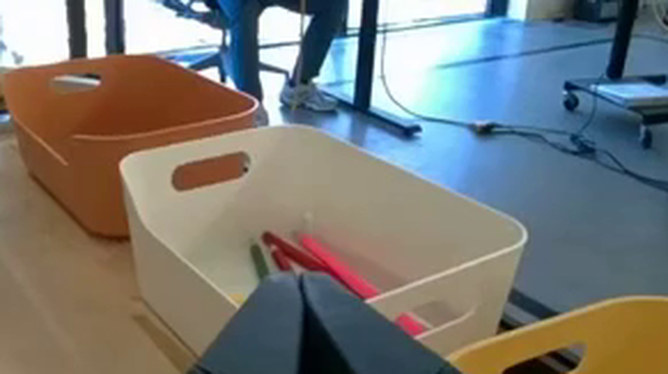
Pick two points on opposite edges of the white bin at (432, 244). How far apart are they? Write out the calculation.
True size ≈ 20.5 cm
Opposite edges: (131, 238), (523, 242)
Size in the image = √((523 - 131)² + (242 - 238)²) = 392 px
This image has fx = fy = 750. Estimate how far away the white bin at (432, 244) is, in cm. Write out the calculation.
Distance from the camera = focal length · true size / size in the image = 750 · 20.5 / 392 = 39.2 cm
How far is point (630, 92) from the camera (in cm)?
335.5
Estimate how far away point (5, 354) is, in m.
0.39
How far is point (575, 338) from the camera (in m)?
0.29
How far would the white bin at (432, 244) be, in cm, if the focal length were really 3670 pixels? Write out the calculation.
Distance from the camera = focal length · true size / size in the image = 3670 · 20.5 / 392 = 191.9 cm
